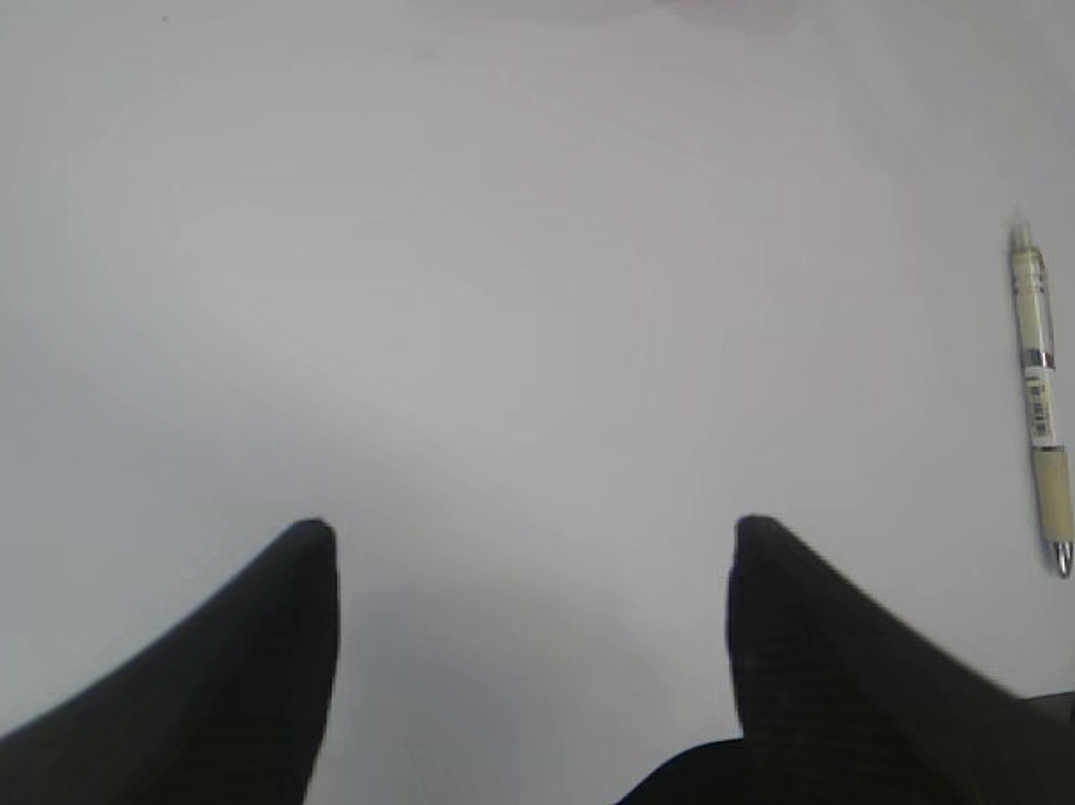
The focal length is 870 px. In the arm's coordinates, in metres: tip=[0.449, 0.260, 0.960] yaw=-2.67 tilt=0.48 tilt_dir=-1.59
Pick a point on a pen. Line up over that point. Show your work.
Pen: pixel (1026, 262)
Where the gripper would land: (398, 471)
Offset right in the image: about 0.252 m
Offset up in the image: about 0.083 m
Image right, in the arm's axes = (cos(yaw), sin(yaw)) = (cos(-2.67), sin(-2.67)) = (-0.891, -0.454)
Image up, in the arm's axes = (-sin(yaw), cos(yaw)) = (0.454, -0.891)
Move = offset right * image right + offset up * image up = 0.252 * (-0.891, -0.454) + 0.083 * (0.454, -0.891) = (-0.187, -0.188) m
Goal = tip + move = (0.449, 0.260) + (-0.187, -0.188) = (0.262, 0.072) m
Length of the move = sqrt((-0.187)^2 + (-0.188)^2) = 0.265 m
Lined up already (within 0.02 m)? 0.265 >= 0.02, so no
